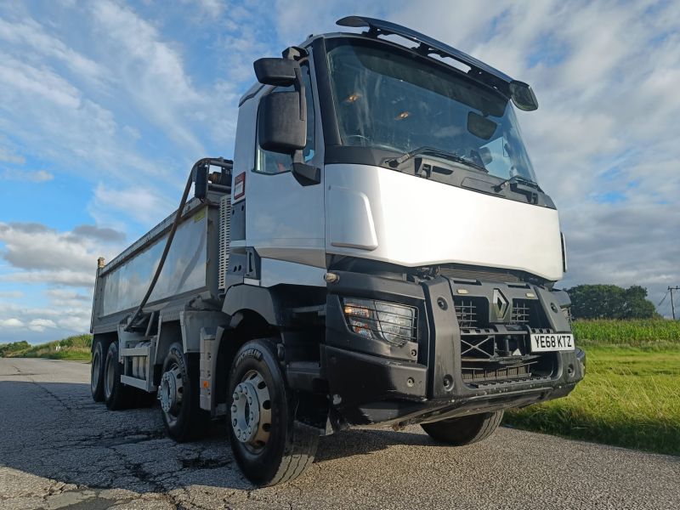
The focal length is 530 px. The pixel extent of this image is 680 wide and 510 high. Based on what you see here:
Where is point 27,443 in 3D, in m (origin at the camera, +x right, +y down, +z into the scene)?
(-3.02, 1.82, 5.12)

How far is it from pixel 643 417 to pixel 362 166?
4.13 metres

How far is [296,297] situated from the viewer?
339 centimetres

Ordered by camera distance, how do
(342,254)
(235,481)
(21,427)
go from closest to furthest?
(342,254), (235,481), (21,427)

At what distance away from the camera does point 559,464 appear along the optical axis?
3.95m

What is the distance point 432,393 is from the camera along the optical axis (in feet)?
9.07

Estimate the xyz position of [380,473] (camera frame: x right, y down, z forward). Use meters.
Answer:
(0.28, 1.54, 3.73)

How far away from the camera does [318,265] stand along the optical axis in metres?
3.17

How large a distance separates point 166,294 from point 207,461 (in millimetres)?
2540

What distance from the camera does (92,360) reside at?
9.63 m

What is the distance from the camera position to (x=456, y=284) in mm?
3051

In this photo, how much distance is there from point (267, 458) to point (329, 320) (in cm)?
111

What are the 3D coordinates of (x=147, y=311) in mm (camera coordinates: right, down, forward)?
(-2525, 741, 6945)

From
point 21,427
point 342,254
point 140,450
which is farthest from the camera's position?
point 21,427

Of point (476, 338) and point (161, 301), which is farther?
point (161, 301)

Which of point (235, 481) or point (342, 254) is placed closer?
point (342, 254)

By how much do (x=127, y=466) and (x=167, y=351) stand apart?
150 cm

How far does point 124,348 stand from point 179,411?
2.76 meters

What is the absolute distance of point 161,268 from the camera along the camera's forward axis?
6539 millimetres

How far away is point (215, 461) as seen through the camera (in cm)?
423

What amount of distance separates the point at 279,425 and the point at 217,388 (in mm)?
1073

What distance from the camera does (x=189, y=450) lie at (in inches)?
184

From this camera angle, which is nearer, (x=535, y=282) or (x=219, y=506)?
(x=219, y=506)
